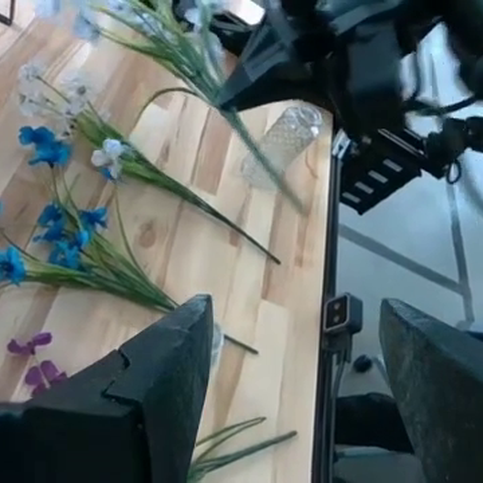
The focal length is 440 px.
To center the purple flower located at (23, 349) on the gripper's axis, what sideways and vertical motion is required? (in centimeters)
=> Move 21.8 cm to the left and 15.7 cm down.
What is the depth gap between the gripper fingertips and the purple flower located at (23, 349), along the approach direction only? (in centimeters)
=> Close to 22.2 cm.
